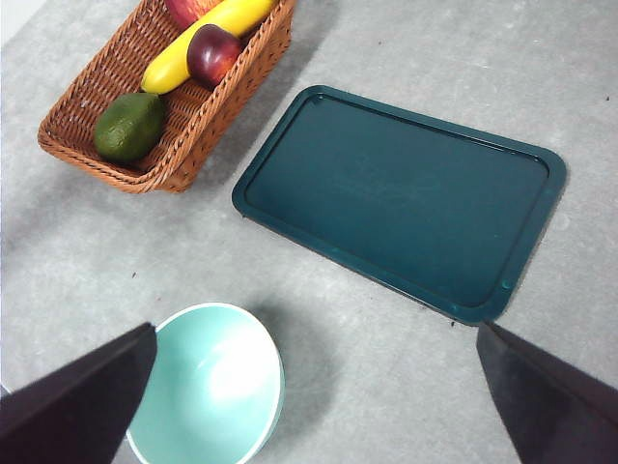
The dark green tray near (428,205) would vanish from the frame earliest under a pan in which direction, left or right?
left
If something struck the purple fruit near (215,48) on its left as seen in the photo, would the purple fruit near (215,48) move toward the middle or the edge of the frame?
the middle
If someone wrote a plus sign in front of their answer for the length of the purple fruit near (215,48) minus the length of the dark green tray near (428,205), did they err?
yes
